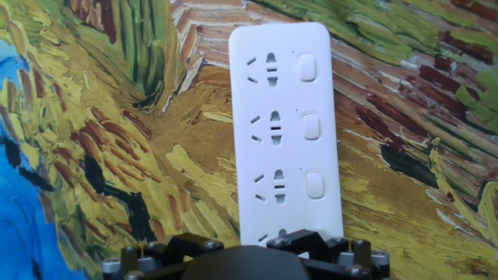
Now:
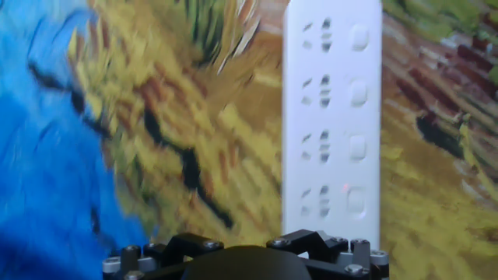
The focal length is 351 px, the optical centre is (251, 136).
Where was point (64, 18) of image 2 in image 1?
out of view
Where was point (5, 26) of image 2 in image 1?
out of view
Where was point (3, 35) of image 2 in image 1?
out of view
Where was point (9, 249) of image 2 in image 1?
out of view
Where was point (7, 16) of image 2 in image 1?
out of view
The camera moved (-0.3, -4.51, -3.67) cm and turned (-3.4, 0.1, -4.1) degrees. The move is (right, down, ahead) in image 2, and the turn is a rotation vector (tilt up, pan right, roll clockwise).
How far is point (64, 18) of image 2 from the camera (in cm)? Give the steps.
In image 1: out of view, so can't triangulate
Depth ≈ 29.9 cm
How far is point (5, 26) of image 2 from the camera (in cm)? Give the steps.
In image 1: out of view, so can't triangulate
Depth ≈ 29.8 cm
